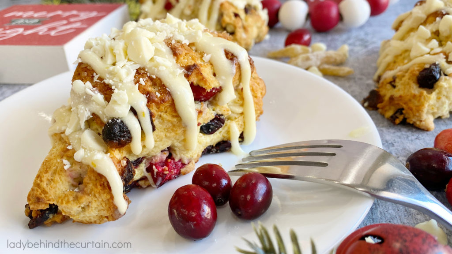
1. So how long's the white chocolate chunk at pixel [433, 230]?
1.0 cm
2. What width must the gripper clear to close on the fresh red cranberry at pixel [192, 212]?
1.4 cm
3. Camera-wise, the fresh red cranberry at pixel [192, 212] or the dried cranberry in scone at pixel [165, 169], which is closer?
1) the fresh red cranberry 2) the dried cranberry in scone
1
